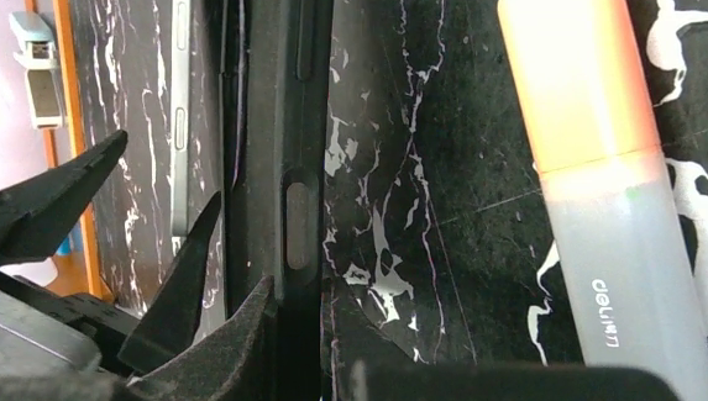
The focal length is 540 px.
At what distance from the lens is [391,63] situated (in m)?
0.17

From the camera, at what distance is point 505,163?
0.455ft

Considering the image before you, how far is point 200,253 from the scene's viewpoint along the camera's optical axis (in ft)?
0.78

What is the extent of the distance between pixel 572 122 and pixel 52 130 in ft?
2.17

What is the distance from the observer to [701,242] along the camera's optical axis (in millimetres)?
105

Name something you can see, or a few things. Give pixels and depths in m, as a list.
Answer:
- black phone case [294,107]: 0.117 m
- orange-capped highlighter [597,169]: 0.101 m

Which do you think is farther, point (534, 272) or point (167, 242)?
point (167, 242)

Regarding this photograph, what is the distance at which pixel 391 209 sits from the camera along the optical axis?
177 millimetres

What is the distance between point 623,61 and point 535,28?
0.69 inches

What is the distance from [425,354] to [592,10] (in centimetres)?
11.4

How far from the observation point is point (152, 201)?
0.40 metres

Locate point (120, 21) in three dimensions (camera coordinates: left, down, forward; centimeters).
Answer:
(17.2, -13.2, 39.1)

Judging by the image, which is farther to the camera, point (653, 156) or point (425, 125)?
point (425, 125)

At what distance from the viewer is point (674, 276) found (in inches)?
3.88

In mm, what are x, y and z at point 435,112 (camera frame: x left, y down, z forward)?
(-23, -25, 155)

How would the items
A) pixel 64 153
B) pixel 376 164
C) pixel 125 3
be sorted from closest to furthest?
pixel 376 164 → pixel 125 3 → pixel 64 153

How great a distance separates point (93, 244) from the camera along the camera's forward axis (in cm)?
53.0

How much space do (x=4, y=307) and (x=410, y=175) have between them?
12.8 centimetres
